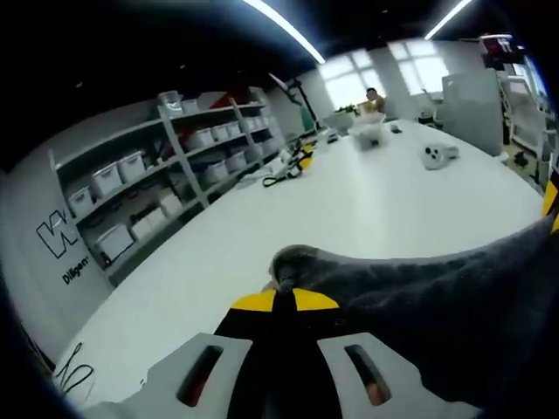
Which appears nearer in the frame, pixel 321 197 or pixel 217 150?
pixel 321 197

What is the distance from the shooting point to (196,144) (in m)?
2.350

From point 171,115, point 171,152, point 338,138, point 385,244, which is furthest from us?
point 171,152

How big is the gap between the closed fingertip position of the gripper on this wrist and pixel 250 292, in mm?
146

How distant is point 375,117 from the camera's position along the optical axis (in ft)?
2.024

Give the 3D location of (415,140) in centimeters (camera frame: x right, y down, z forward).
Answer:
(49.2, -25.2, 52.8)

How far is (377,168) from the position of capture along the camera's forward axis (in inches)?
17.81

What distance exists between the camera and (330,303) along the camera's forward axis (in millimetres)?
85

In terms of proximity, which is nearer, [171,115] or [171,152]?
[171,115]

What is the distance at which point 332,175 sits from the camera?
549mm

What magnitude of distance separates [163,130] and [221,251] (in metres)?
2.565

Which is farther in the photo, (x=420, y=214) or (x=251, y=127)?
(x=251, y=127)

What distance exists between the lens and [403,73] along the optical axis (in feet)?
11.181

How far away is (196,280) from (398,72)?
6.220 m

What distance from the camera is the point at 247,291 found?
0.812ft

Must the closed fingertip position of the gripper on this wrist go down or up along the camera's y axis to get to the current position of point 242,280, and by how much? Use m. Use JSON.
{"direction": "down", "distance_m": 0.065}

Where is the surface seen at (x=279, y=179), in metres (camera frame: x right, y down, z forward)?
(-0.014, -0.120, 0.761)

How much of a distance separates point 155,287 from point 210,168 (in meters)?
2.491

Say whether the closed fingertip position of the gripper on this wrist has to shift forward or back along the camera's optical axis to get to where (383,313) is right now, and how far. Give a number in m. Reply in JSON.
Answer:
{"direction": "back", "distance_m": 0.041}

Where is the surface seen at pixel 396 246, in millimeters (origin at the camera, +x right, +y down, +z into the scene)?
(145, 49, 202)

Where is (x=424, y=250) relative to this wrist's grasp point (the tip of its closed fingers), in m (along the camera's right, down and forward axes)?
(0.171, 0.000, 0.045)

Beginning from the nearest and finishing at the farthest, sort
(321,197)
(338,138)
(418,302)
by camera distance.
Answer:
(418,302), (321,197), (338,138)

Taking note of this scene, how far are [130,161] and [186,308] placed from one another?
6.208 feet

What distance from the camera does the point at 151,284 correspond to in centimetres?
38.8

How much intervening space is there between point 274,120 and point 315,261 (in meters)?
4.871

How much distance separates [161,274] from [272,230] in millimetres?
353

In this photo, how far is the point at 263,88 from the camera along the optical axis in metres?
4.734
